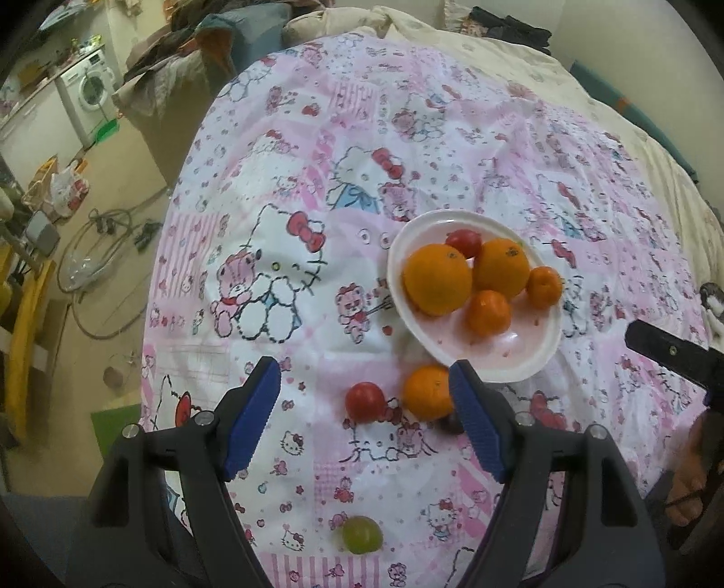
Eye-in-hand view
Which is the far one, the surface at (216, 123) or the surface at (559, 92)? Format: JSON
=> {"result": "surface at (559, 92)"}
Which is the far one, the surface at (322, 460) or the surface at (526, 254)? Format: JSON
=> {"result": "surface at (526, 254)"}
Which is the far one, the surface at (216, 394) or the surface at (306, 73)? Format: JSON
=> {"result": "surface at (306, 73)"}
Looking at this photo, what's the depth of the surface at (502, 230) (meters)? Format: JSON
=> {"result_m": 0.299}
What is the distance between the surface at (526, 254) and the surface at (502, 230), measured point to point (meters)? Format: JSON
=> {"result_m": 0.041}
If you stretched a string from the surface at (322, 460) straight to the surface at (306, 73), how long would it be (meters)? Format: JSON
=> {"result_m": 0.529}
